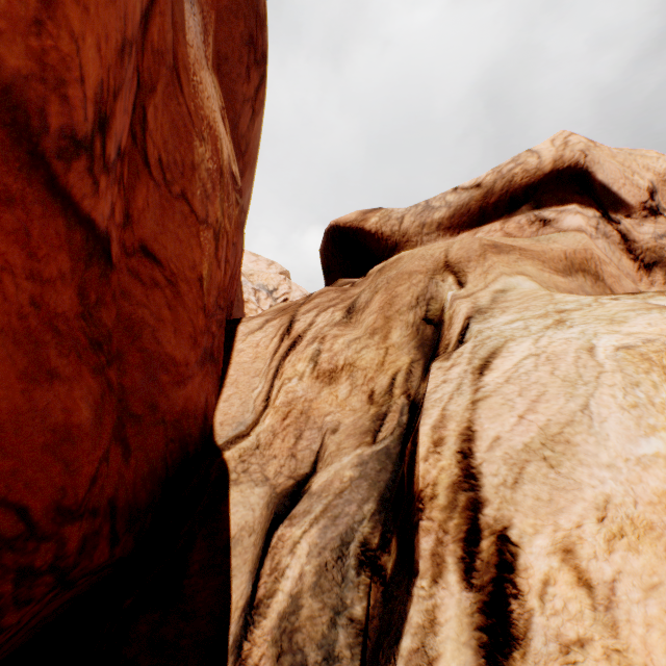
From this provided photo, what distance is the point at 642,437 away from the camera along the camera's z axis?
2.30 meters

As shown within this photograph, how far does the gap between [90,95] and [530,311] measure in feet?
14.4

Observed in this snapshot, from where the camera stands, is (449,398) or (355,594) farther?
(355,594)

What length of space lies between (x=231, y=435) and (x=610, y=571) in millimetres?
4600

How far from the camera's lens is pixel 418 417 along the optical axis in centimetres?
328

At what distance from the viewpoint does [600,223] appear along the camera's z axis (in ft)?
22.5

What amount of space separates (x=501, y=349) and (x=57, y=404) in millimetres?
3733

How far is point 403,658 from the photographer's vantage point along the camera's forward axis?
82.7 inches

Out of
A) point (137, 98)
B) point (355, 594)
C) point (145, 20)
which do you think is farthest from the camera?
point (355, 594)

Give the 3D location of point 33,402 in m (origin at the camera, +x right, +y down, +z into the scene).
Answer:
(-1.90, 0.44, 2.11)

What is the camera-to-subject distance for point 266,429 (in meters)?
5.13

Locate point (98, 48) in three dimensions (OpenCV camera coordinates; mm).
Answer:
(-1248, -1514, 1771)

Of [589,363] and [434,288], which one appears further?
[434,288]

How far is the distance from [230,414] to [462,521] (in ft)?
13.5

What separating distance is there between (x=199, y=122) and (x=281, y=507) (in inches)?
194

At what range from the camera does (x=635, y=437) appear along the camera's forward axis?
7.54ft

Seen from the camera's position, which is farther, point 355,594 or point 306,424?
point 306,424

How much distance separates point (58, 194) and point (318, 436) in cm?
405

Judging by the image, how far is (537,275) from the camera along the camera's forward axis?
17.6 feet

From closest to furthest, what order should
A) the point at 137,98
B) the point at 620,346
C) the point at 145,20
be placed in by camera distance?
the point at 145,20
the point at 137,98
the point at 620,346

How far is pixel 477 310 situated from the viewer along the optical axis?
171 inches

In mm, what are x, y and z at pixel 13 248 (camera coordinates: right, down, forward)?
(-1688, -447, 1757)

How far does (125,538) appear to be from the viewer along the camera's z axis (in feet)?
11.6
